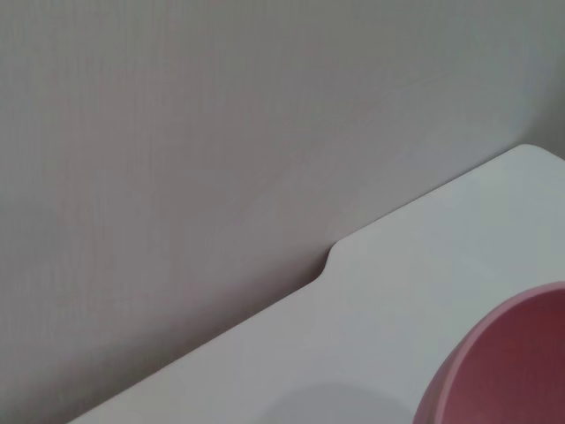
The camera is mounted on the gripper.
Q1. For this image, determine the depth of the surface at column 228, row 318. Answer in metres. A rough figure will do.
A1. Around 0.45 m.

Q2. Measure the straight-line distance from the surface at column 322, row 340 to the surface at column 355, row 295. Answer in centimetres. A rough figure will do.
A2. Roughly 6 cm in a straight line.

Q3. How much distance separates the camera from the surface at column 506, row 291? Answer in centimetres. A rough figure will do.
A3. I'd estimate 49 cm.

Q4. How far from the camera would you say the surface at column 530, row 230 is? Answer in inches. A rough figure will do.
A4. Close to 22 in.

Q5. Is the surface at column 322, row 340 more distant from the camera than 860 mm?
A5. no

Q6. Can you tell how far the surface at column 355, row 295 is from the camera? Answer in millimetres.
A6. Somewhere near 458 mm.

